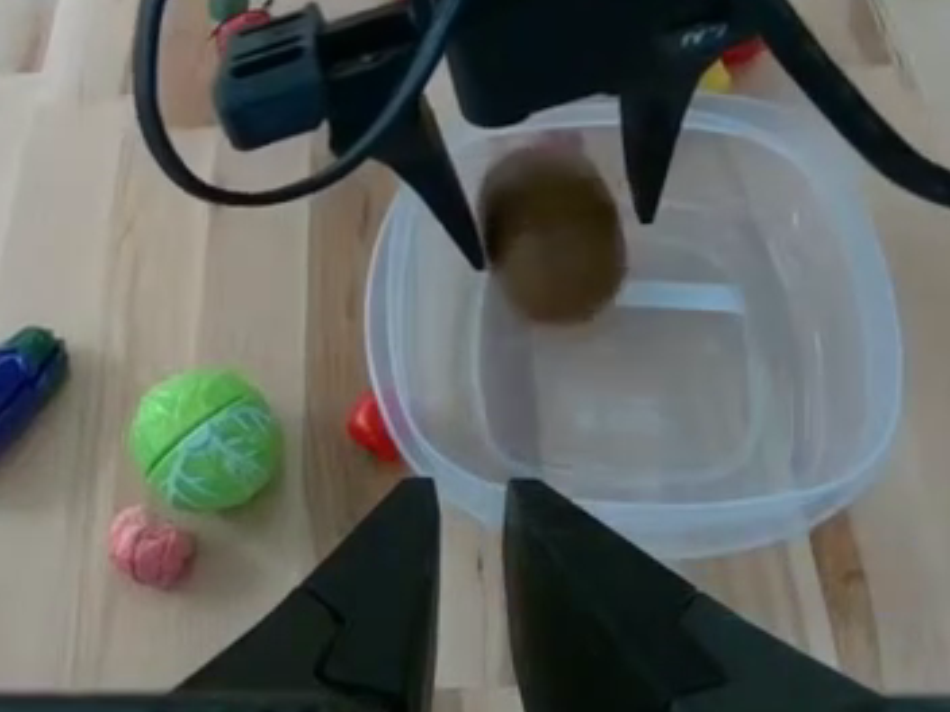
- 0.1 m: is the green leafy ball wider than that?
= No.
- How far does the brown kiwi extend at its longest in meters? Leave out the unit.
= 0.065
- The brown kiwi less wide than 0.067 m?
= Yes.
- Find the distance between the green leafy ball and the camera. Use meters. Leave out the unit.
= 0.292
